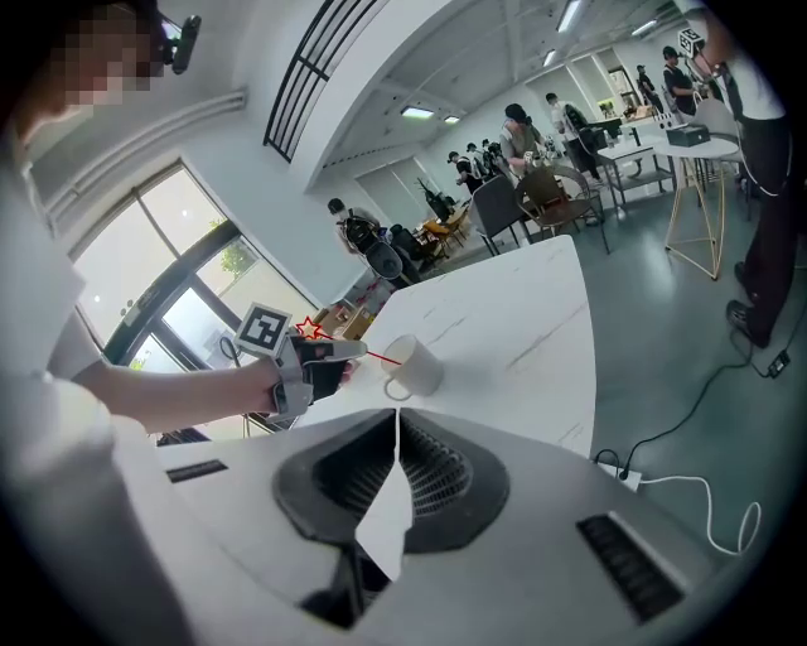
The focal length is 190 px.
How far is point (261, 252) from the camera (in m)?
2.432
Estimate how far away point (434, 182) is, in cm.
505.9
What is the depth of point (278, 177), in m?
2.364
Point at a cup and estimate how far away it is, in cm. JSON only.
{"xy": [412, 367], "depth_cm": 30.2}
